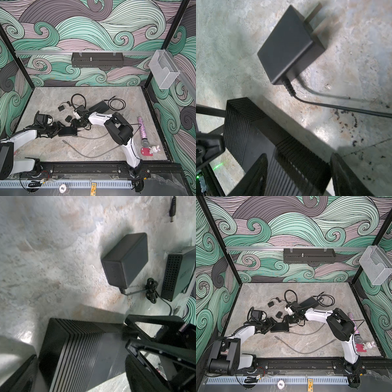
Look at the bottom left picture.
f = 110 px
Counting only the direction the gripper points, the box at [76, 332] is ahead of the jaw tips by 0.5 cm.
